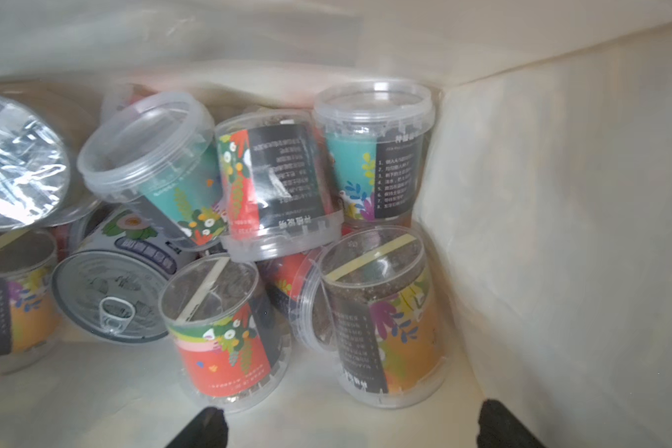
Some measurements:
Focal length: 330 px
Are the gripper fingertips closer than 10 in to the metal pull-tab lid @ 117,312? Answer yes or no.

Yes.

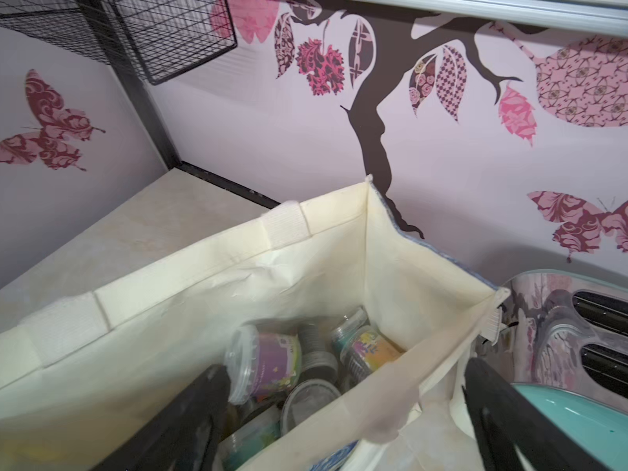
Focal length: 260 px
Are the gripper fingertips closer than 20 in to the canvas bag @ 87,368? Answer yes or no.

Yes.

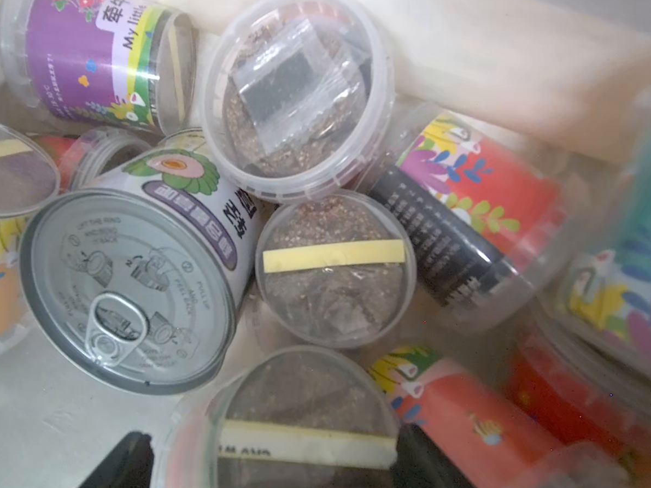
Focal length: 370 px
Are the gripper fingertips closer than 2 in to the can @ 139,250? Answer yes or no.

No.

